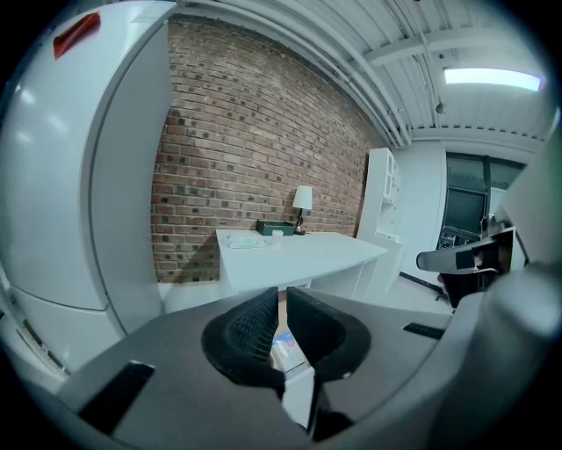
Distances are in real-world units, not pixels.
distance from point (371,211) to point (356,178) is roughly 0.51 metres
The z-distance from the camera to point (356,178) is 1.69 metres.
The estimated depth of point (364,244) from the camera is 1.14 metres.
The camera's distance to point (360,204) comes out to 1.88 metres.
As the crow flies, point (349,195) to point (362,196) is 0.41 metres.
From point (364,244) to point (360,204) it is 0.98 metres.
